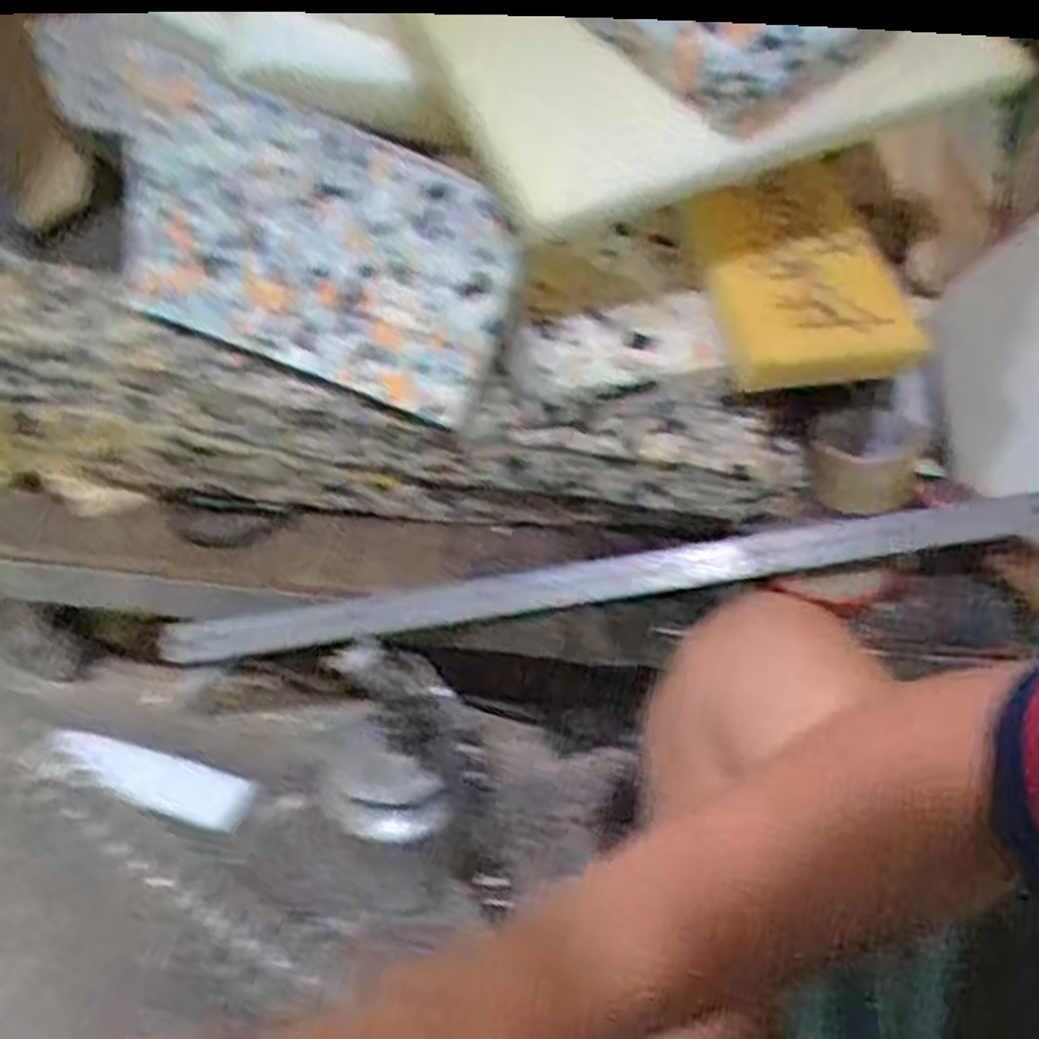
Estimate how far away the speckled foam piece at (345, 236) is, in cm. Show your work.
Edge pixels: (125, 167), (508, 315)
Actual span ≈ 29.9 cm
Span in pixels = √((508 − 125)² + (315 − 167)²) = 411 px
Focal length ≈ 1020 px
Depth = focal length × actual span ÷ span in pixels = 1020 × 29.9 ÷ 411 = 74.2 cm
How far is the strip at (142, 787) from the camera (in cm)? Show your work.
Edge pixels: (52, 744), (249, 809)
Actual span ≈ 16.9 cm
Span in pixels = √((249 − 52)² + (809 − 744)²) = 207 px
Depth = focal length × actual span ÷ span in pixels = 1020 × 16.9 ÷ 207 = 83.3 cm
